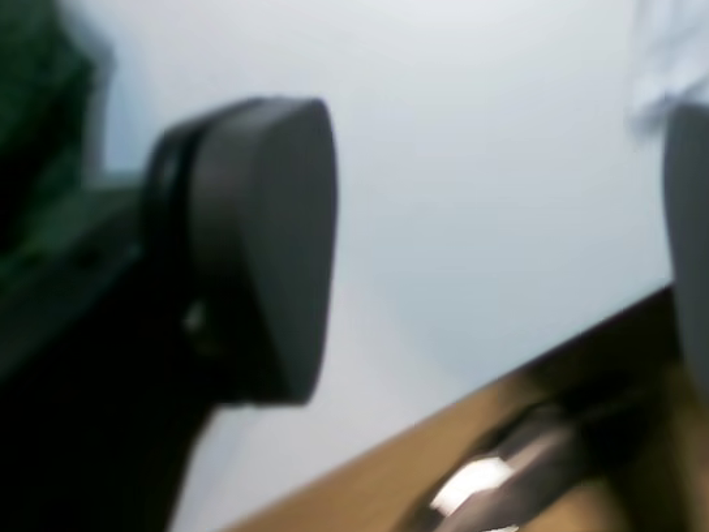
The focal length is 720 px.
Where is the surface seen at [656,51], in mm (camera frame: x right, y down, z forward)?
(118, -84, 259)

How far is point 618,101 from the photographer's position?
25.8 cm

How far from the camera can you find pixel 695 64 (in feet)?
0.843

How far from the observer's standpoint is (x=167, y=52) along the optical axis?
257 millimetres

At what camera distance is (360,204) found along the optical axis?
10.01 inches

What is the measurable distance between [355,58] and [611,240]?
116 millimetres

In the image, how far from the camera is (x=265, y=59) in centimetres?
25.8

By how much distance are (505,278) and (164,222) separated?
7.34 inches

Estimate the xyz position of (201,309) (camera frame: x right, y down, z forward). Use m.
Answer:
(-0.016, 0.005, 0.087)

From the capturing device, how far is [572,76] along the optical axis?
0.259m

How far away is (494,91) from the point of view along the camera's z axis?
258 mm

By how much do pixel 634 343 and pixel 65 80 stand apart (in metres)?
0.199

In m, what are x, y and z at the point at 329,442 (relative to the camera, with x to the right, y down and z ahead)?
(-0.006, 0.058, 0.247)

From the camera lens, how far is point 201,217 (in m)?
0.082

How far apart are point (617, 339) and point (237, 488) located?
0.446ft

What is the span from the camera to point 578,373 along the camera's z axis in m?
0.247

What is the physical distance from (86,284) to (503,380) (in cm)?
19.0

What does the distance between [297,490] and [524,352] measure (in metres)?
0.087
